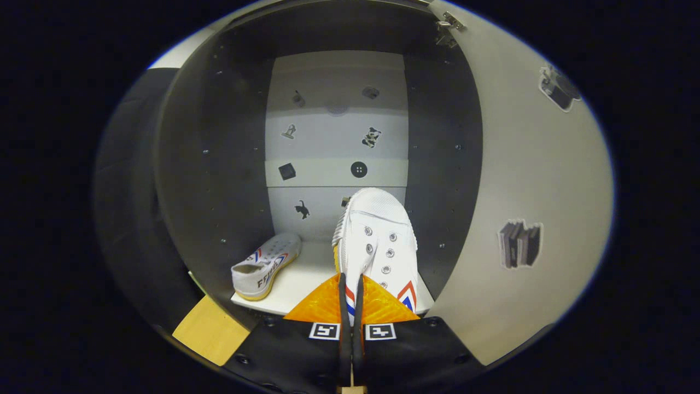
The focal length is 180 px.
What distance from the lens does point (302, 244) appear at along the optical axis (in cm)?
58.1

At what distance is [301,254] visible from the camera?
0.52m

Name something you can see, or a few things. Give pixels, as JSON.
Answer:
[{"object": "open door", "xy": [525, 191]}, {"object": "cabinet", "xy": [219, 180]}, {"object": "held shoe", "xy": [377, 241]}]

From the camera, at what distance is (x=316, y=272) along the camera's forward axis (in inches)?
17.13

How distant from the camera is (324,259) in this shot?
0.50 metres

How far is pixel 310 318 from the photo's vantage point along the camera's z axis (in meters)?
0.07

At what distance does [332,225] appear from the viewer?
2.036 ft

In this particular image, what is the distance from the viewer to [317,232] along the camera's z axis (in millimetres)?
627
